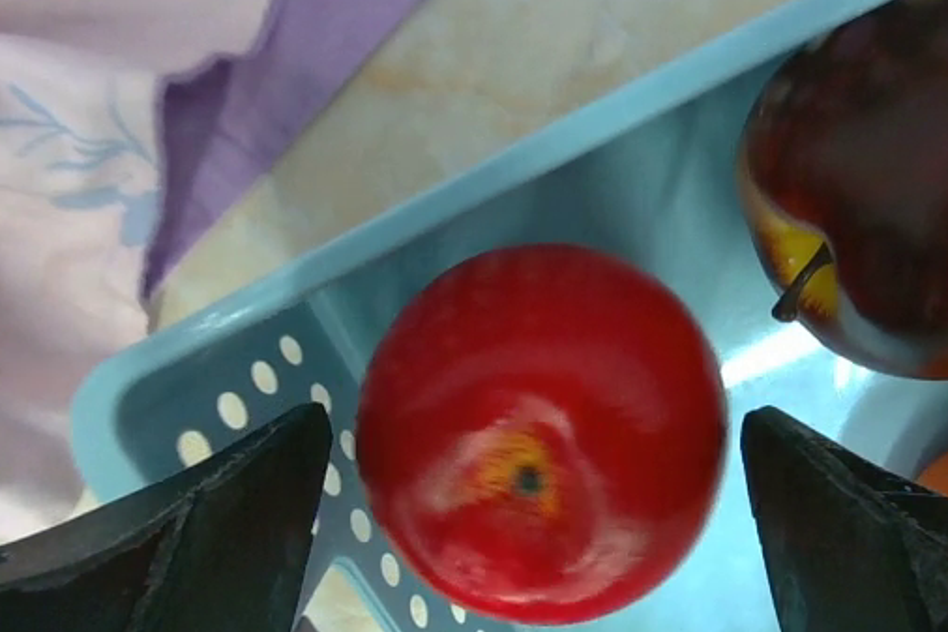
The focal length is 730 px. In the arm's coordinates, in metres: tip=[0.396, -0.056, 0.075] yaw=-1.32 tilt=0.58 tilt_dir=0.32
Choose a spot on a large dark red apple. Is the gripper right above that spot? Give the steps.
Large dark red apple: at (932, 154)
Where the gripper would land: (537, 427)
Error right in the picture ≈ 0.064 m
Error up in the picture ≈ 0.055 m
Picture right, in the arm's axes = (cos(yaw), sin(yaw)) = (cos(-1.32), sin(-1.32)) = (0.248, -0.969)
Picture up, in the arm's axes = (-sin(yaw), cos(yaw)) = (0.969, 0.248)
Move = error right * picture right + error up * picture up = 0.064 * (0.248, -0.969) + 0.055 * (0.969, 0.248) = (0.069, -0.048) m
Target = tip + move = (0.396, -0.056) + (0.069, -0.048) = (0.465, -0.104) m
Length of the move = sqrt(0.069^2 + (-0.048)^2) = 0.084 m
Lined up (within 0.02 m)? 0.084 >= 0.02, so no
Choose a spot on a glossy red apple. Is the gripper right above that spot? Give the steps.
Glossy red apple: at (542, 417)
Where the gripper would land: (537, 427)
Error right in the picture ≈ 0.003 m
Error up in the picture ≈ 0.014 m
Picture right, in the arm's axes = (cos(yaw), sin(yaw)) = (cos(-1.32), sin(-1.32)) = (0.248, -0.969)
Picture up, in the arm's axes = (-sin(yaw), cos(yaw)) = (0.969, 0.248)
Move = error right * picture right + error up * picture up = 0.003 * (0.248, -0.969) + 0.014 * (0.969, 0.248) = (0.014, 0.001) m
Target = tip + move = (0.396, -0.056) + (0.014, 0.001) = (0.410, -0.055) m
Length of the move = sqrt(0.014^2 + 0.001^2) = 0.014 m
Lined up (within 0.02 m)? 0.014 < 0.02, so yes
